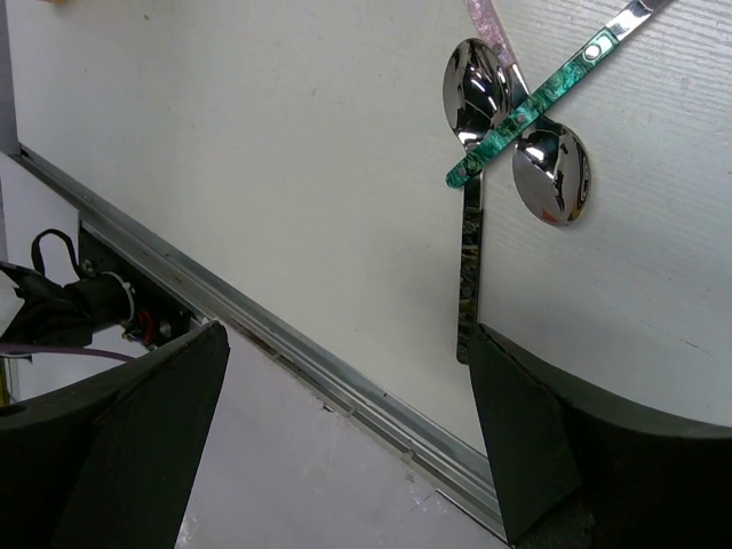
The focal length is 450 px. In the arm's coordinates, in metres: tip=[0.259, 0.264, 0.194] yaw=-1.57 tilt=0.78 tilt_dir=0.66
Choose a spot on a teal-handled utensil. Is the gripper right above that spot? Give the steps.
Teal-handled utensil: pixel (476, 160)
Going straight down, the gripper lands at: (498, 240)
Gap right in the picture ≈ -0.013 m
Gap up in the picture ≈ 0.051 m
Picture right, in the arm's axes = (cos(yaw), sin(yaw)) = (cos(-1.57), sin(-1.57)) = (0.001, -1.000)
Picture up, in the arm's axes = (-sin(yaw), cos(yaw)) = (1.000, 0.001)
Move = gap right × picture right + gap up × picture up = -0.013 × (0.001, -1.000) + 0.051 × (1.000, 0.001) = (0.051, 0.013) m
Target = tip + move = (0.259, 0.264) + (0.051, 0.013) = (0.310, 0.277) m
Distance to move = √(0.051² + 0.013²) = 0.053 m
Lined up (within 0.02 m)? 0.053 ≥ 0.02, so no
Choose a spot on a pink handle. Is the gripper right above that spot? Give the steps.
Pink handle: pixel (488, 20)
Going straight down, the gripper lands at: (498, 240)
Gap right in the picture ≈ -0.013 m
Gap up in the picture ≈ 0.129 m
Picture right, in the arm's axes = (cos(yaw), sin(yaw)) = (cos(-1.57), sin(-1.57)) = (0.001, -1.000)
Picture up, in the arm's axes = (-sin(yaw), cos(yaw)) = (1.000, 0.001)
Move = gap right × picture right + gap up × picture up = -0.013 × (0.001, -1.000) + 0.129 × (1.000, 0.001) = (0.129, 0.013) m
Target = tip + move = (0.259, 0.264) + (0.129, 0.013) = (0.388, 0.277) m
Distance to move = √(0.129² + 0.013²) = 0.130 m
Lined up (within 0.02 m)? 0.130 ≥ 0.02, so no
